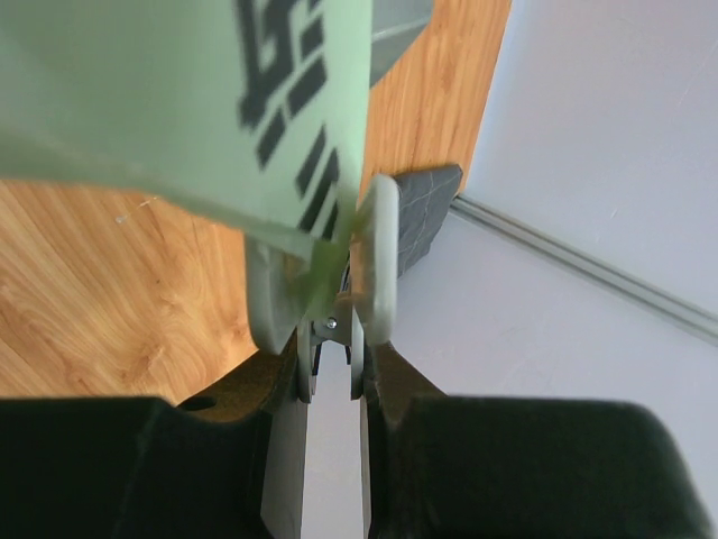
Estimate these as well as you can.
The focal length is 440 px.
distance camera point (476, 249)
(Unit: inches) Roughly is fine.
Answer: about 30 in
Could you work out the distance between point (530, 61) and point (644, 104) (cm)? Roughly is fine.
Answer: about 16 cm
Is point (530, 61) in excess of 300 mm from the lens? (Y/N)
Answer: Y
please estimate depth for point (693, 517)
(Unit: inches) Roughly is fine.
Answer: about 1 in
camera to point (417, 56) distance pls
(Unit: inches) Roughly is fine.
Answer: about 18 in
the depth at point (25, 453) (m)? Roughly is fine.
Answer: about 0.03 m
